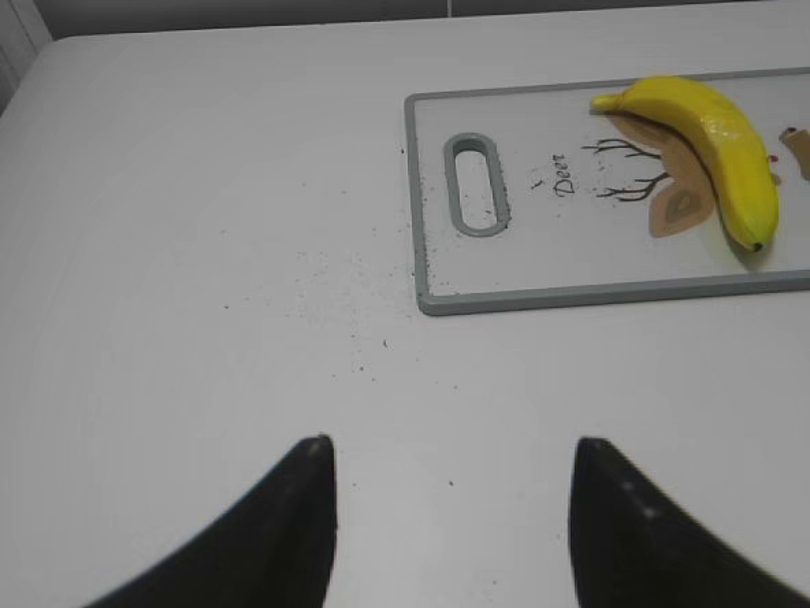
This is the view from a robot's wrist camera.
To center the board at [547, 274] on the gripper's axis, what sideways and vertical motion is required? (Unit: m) 0.064 right; 0.055 down
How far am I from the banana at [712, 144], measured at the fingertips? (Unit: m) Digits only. 0.402
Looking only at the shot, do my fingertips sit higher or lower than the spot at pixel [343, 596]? higher
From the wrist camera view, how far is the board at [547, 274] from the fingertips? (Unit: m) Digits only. 0.315
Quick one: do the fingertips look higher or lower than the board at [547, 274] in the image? lower
